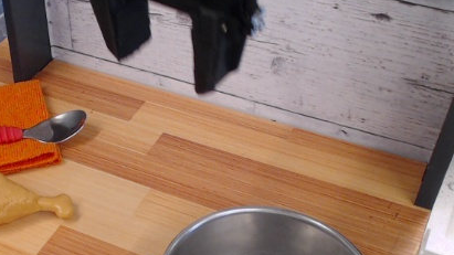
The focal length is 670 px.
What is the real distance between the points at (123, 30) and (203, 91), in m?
0.06
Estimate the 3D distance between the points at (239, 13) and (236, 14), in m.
0.001
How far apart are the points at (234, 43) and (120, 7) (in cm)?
6.1
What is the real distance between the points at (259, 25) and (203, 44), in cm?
2.6
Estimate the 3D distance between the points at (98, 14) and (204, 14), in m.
0.07
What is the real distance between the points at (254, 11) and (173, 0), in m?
0.04
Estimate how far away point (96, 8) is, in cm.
33.7
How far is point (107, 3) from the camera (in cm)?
32.9
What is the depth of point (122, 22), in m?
0.34
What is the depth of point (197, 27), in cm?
29.9
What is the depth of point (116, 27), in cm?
34.2
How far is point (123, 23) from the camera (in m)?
0.34
